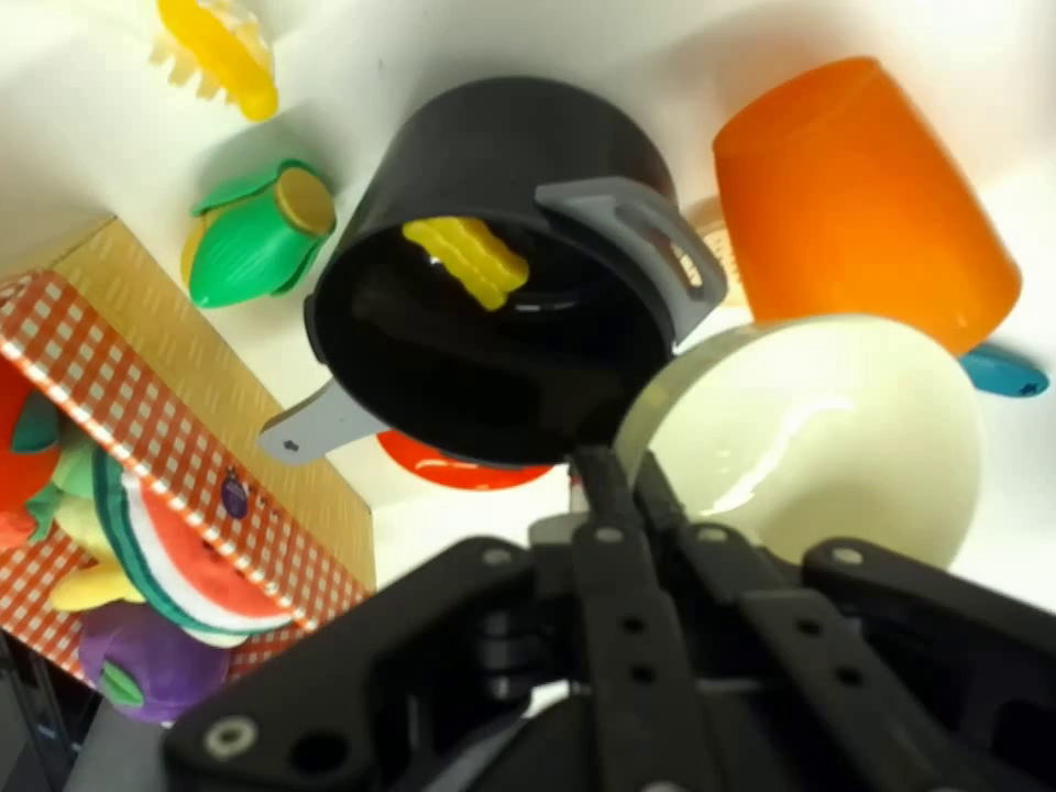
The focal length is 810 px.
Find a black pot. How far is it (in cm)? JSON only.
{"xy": [458, 356], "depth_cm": 32.4}
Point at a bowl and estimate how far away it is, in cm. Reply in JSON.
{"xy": [816, 428], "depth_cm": 19.5}
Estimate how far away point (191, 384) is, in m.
0.361
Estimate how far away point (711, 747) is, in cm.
7.6
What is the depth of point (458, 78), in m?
0.281
